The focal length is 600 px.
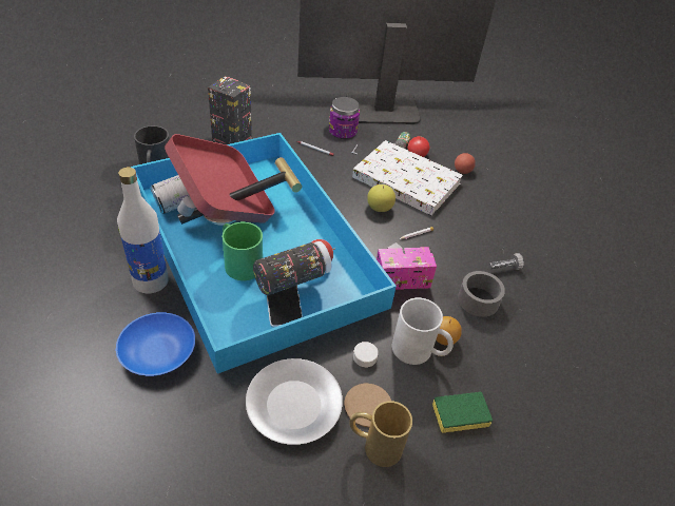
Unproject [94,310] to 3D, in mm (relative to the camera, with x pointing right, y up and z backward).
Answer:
(-508, -120, -1247)

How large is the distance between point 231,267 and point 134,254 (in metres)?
0.208

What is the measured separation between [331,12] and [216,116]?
43.0 cm

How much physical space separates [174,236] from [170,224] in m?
0.046

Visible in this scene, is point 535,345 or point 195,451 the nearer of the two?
point 195,451

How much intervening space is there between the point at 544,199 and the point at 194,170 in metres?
0.928

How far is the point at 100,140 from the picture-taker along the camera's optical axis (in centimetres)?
165.1

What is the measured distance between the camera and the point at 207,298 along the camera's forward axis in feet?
4.228

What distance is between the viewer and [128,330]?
3.900 feet

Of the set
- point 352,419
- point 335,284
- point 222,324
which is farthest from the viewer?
point 335,284

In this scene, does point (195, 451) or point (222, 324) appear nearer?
point (195, 451)

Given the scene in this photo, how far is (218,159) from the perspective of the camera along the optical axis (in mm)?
1502

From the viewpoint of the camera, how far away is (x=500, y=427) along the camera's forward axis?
1133 millimetres

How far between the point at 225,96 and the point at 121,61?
2.108 ft

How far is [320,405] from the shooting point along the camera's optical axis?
44.50 inches

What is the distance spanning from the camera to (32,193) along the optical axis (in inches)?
58.29

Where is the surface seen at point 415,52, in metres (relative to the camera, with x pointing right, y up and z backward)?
(0.227, 0.588, -1.746)

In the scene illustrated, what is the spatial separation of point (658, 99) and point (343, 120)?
1161 mm

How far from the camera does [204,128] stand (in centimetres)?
173.1

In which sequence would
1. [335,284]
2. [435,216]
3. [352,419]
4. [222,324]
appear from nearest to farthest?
[352,419]
[222,324]
[335,284]
[435,216]

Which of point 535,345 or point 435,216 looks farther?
point 435,216

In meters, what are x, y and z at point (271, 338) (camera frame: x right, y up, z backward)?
(-0.129, -0.169, -1.172)

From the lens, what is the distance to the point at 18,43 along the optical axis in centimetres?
197.9
